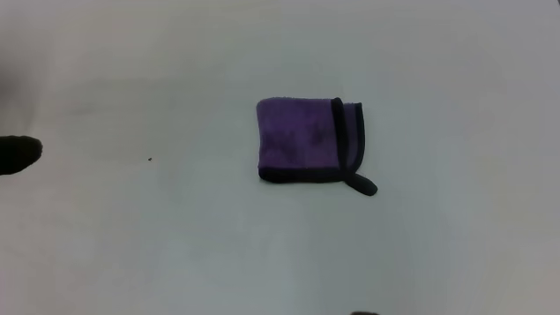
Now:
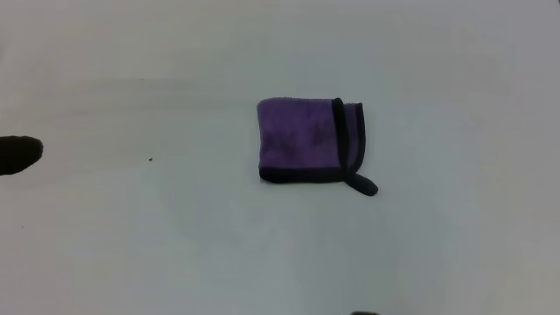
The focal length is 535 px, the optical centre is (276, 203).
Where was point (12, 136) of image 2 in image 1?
[11, 136]
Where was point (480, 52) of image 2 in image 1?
[479, 52]
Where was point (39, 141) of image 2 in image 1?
[38, 141]
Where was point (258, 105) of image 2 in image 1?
[258, 105]
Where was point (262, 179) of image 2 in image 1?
[261, 179]
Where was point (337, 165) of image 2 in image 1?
[336, 165]
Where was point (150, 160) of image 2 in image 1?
[149, 159]
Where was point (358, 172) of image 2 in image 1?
[357, 172]
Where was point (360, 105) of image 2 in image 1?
[359, 105]
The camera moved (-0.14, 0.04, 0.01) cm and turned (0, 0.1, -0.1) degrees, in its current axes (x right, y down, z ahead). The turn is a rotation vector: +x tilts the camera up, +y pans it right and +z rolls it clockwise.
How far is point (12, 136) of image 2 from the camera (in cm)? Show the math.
Match in image 1: (11, 136)
Lens distortion: small
With the camera's turn undone = (11, 136) rotated by (0, -0.1, 0.1) degrees = (10, 135)
Shift in x = 10 - 12 = -2 px, too small to triangulate
Depth by eye ≈ 61.6 cm
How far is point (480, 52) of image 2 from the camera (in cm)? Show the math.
Match in image 1: (479, 52)
Lens distortion: small
With the camera's turn undone = (479, 52) rotated by (0, -0.1, 0.1) degrees = (478, 52)
Shift in x = 478 - 480 = -2 px, too small to triangulate
Depth by eye ≈ 68.3 cm
